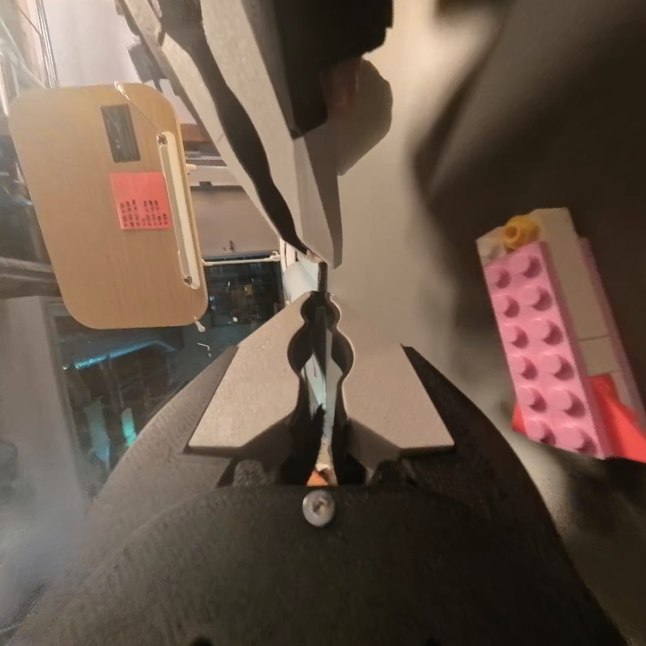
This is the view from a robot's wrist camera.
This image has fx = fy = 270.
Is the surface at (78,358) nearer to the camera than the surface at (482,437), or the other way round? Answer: the surface at (482,437)
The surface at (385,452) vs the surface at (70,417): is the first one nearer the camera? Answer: yep
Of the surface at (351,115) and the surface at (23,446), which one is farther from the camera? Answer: the surface at (23,446)
